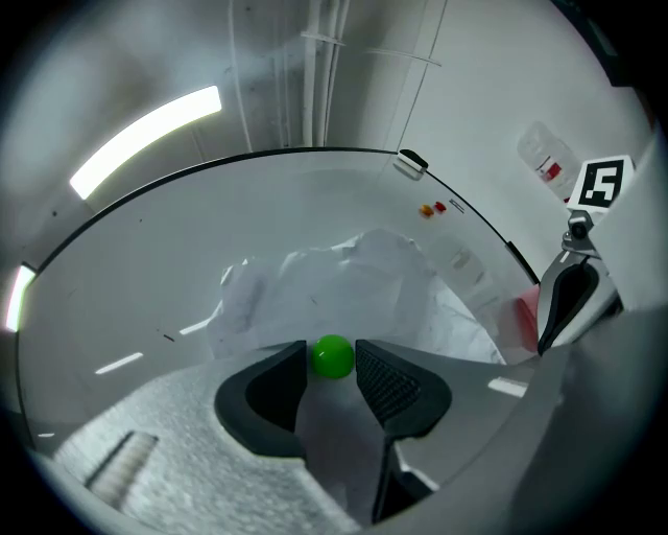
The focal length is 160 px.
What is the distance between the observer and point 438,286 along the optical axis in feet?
0.544

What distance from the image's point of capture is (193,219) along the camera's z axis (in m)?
0.145

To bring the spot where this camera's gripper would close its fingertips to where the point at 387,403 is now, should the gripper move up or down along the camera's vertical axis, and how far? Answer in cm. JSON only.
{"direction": "down", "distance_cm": 1.8}

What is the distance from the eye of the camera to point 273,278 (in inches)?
5.15

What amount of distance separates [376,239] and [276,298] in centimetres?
13.0

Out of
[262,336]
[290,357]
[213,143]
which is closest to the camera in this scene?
[290,357]

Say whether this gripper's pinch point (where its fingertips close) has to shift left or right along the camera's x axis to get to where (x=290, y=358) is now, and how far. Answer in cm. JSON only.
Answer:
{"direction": "left", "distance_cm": 3.2}

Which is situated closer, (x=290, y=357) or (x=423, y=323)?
(x=290, y=357)

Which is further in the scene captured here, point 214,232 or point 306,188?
point 306,188

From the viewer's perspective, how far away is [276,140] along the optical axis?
1.746m

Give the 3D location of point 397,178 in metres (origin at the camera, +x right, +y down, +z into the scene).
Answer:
(0.163, -0.225, 0.362)

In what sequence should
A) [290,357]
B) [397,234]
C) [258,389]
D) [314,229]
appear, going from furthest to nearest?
1. [397,234]
2. [314,229]
3. [290,357]
4. [258,389]

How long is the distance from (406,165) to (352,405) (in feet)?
2.135

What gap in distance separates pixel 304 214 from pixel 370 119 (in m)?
1.904

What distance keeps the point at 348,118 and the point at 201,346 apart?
7.564 ft

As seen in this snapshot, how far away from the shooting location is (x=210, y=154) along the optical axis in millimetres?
1343

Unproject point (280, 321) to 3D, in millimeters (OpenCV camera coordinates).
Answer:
(-41, 43, 113)

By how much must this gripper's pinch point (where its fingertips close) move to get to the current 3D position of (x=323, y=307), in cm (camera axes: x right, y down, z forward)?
(-1.7, -1.8, 1.8)

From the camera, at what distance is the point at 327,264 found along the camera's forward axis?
0.153 meters

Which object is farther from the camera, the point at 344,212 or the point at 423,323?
the point at 344,212

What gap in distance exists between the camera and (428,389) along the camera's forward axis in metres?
0.046

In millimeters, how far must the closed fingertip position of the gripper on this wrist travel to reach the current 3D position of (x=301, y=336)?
34

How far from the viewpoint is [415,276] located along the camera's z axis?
0.550ft

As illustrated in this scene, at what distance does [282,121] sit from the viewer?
146.1cm

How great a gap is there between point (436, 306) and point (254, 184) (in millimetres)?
286

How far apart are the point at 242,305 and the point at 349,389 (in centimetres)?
10.2

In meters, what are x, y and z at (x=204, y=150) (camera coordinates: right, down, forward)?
(-1.499, -1.319, 1.263)
